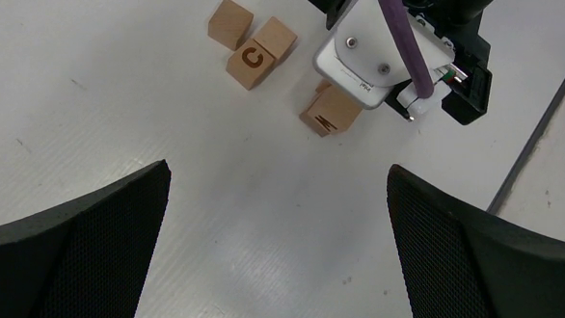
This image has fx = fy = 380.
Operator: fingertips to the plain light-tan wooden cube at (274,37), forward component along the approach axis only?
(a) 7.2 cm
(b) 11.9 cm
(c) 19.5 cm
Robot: c
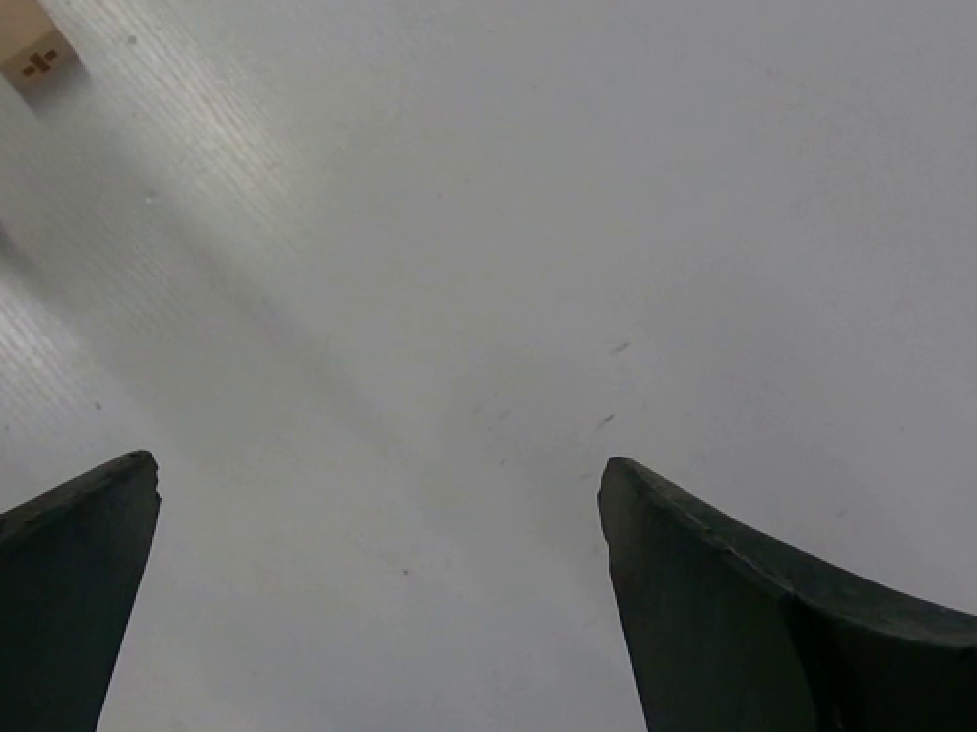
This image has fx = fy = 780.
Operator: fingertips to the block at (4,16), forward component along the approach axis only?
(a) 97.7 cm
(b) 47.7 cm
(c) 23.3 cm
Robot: c
